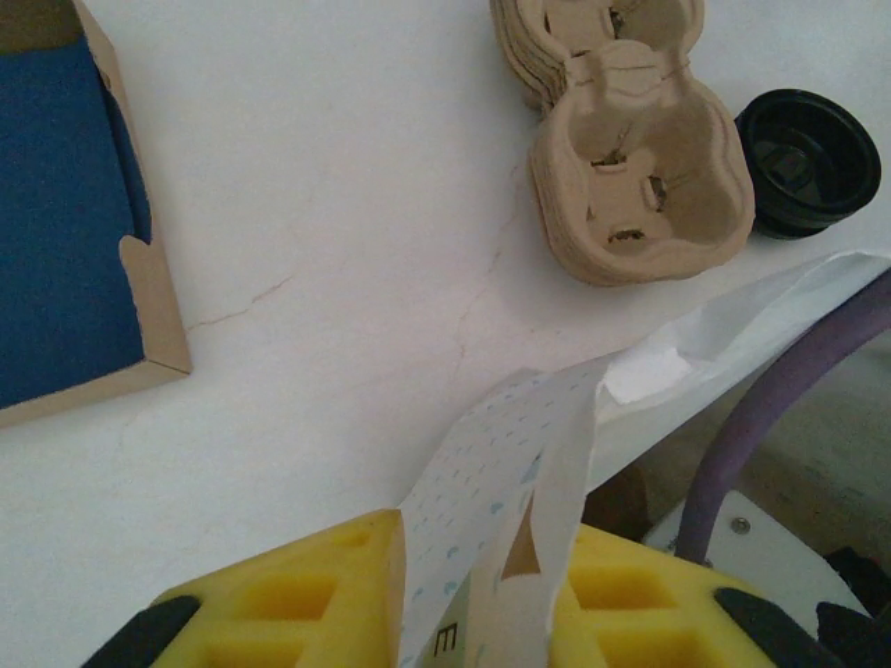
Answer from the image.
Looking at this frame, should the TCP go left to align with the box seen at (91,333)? yes
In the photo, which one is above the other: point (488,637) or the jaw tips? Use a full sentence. The jaw tips appear above point (488,637) in the photo.
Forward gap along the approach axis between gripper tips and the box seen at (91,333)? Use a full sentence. Looking down the gripper's axis, the fingertips are behind the box seen at (91,333) by 7.4 inches.
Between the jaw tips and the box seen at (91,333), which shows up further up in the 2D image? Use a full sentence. The box seen at (91,333) is further up in the 2D image.
